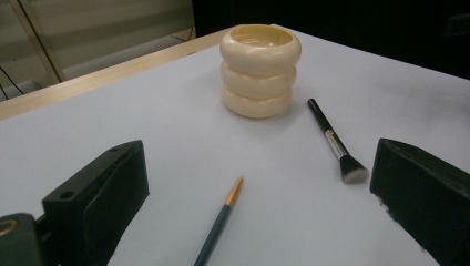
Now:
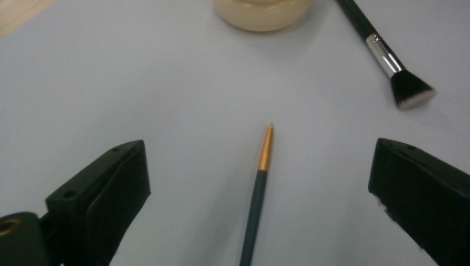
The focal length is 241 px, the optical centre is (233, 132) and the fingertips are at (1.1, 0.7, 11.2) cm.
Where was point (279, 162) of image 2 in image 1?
[243, 204]
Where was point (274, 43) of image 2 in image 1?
[259, 126]
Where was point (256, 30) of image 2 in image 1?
[248, 116]
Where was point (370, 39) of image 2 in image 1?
[328, 132]
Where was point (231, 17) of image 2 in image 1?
[231, 105]
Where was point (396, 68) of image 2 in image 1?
[343, 153]
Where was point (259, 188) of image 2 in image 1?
[221, 218]
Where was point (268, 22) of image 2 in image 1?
[257, 111]
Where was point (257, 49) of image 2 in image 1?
[246, 128]
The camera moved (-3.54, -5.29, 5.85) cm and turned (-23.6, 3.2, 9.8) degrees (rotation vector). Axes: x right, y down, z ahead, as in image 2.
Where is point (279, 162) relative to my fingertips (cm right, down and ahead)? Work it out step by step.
In image 1: (243, 204)
Lens distortion: small
Corrected for the turn = (243, 204) rotated by (23.6, -3.2, -9.8) degrees = (233, 101)
Parallax in y = 101 − 162 = -61 px
Pixels from centre = 101 − 132 = -31 px
Depth = (focal length × move down − pixels from centre × move ahead) / parallax = (241 × (-5.29) − (-31) × 5.85) / (-61) = (-1274.89 − (-181.35)) / (-61) = -1093.54 / (-61) = 17.9 cm
Right of the camera = (x − centre x) × depth / focal length = (279 − 233) × 17.9 / 241 = 3.4 cm
Down from the camera = (y − centre y) × depth / focal length = (162 − 132) × 17.9 / 241 = 2.2 cm
Offset = (right, down, depth) − fingertips = (3.4, 2.2, 17.9) − (1.1, 0.7, 11.2) = (2.3, 1.5, 6.7) cm
Is that point where the fingertips would close? no
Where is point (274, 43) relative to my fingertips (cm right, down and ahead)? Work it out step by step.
In image 1: (259, 126)
Lens distortion: small
Corrected for the turn = (259, 126) rotated by (23.6, -3.2, -9.8) degrees = (237, 16)
Parallax in x = 237 − 274 = -37 px
Pixels from centre = 237 − 233 = 4 px
Depth = (focal length × move right − pixels from centre × move ahead) / parallax = (241 × (-3.54) − 4 × 5.85) / (-37) = (-853.14 − 23.4) / (-37) = -876.54 / (-37) = 23.7 cm
Right of the camera = (x − centre x) × depth / focal length = (274 − 233) × 23.7 / 241 = 4.0 cm
Down from the camera = (y − centre y) × depth / focal length = (43 − 132) × 23.7 / 241 = -8.8 cm
Offset = (right, down, depth) − fingertips = (4.0, -8.8, 23.7) − (1.1, 0.7, 11.2) = (2.9, -9.5, 12.5) cm
Is that point where the fingertips would close? no
